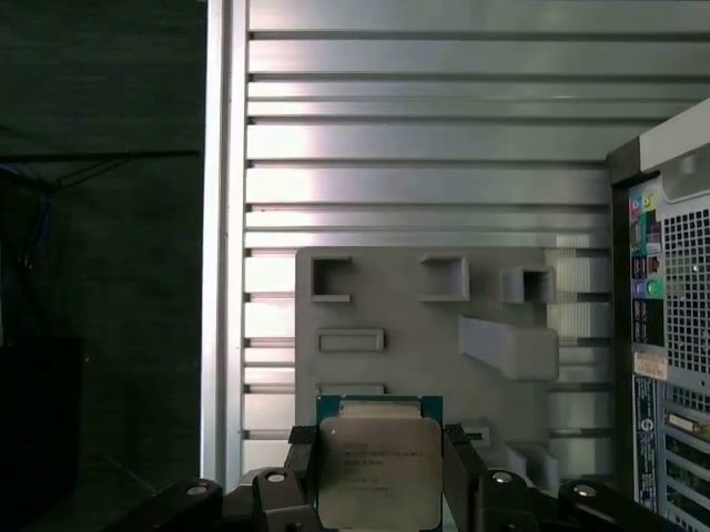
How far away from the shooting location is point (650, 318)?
34.7 centimetres

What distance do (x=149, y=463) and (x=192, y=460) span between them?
120mm

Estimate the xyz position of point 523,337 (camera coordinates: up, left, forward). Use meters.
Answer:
(-0.037, -0.094, 0.241)

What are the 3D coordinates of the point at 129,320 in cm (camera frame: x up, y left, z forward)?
(-14.1, 62.7, 122.8)

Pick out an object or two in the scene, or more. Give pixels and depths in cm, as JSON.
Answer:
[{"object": "cpu", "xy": [375, 477], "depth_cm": 15.1}, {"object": "grey fixture", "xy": [422, 331], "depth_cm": 38.0}]

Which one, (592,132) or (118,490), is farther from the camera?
(118,490)

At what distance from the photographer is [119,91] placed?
1.268 m

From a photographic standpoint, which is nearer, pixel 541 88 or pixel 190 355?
pixel 541 88

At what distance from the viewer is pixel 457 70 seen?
0.398 meters

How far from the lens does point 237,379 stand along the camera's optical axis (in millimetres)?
384

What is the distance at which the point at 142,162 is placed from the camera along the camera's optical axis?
1.257 meters

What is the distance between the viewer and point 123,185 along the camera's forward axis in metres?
1.253

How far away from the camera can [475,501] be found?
0.365 feet

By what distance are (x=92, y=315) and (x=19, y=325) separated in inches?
7.74

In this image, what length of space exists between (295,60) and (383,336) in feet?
0.854

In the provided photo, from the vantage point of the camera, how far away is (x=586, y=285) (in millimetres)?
389

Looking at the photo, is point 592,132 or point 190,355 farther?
point 190,355

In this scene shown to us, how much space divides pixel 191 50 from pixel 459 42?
1127 mm
